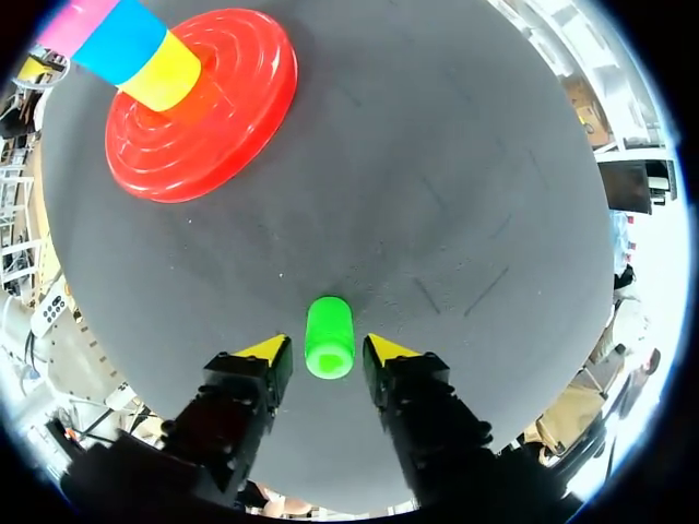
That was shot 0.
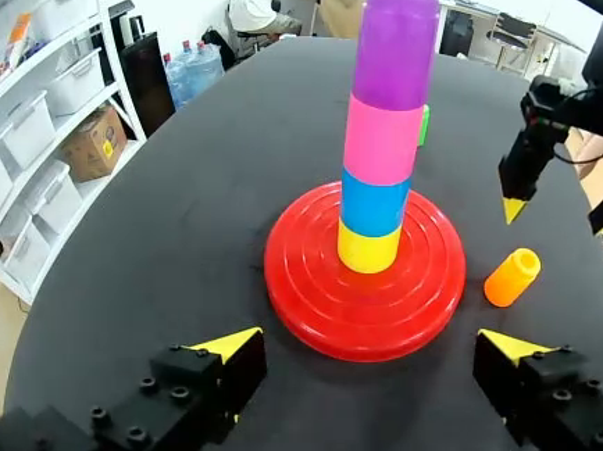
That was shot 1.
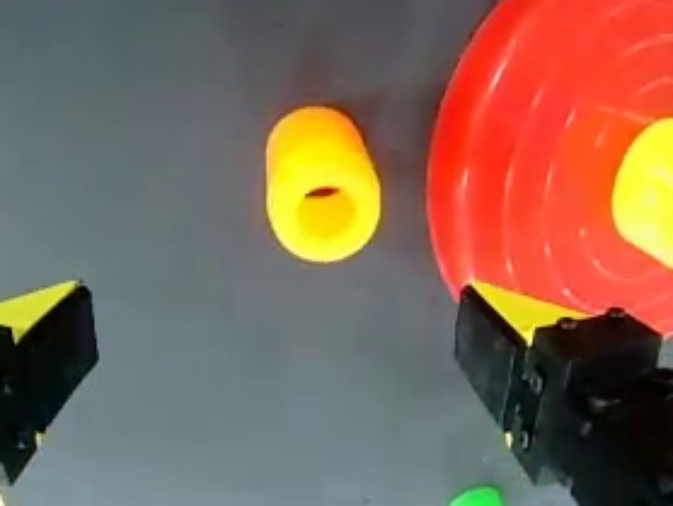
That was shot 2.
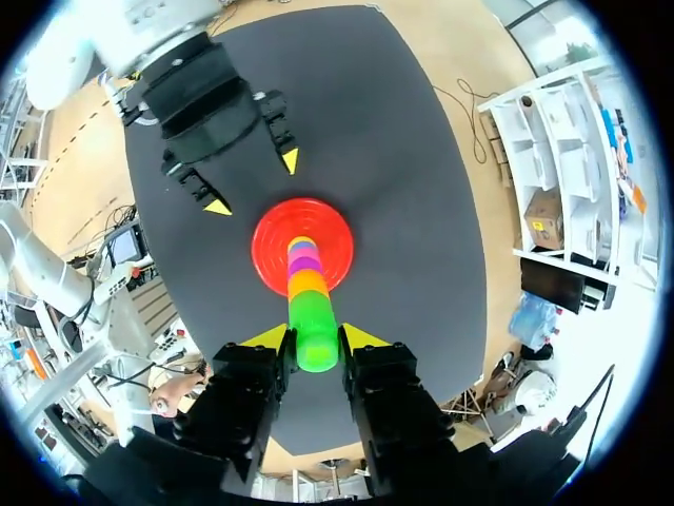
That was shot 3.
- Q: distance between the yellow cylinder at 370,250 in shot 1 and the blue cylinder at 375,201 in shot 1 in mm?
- 45 mm
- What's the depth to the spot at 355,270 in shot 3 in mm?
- 392 mm
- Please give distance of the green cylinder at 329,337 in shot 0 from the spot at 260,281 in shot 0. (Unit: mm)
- 67 mm
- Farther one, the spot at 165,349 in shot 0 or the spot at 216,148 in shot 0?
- The spot at 165,349 in shot 0
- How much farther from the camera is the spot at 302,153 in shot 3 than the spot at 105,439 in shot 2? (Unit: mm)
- 127 mm
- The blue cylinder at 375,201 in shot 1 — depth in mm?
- 165 mm
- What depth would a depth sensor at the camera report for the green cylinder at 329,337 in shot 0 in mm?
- 103 mm
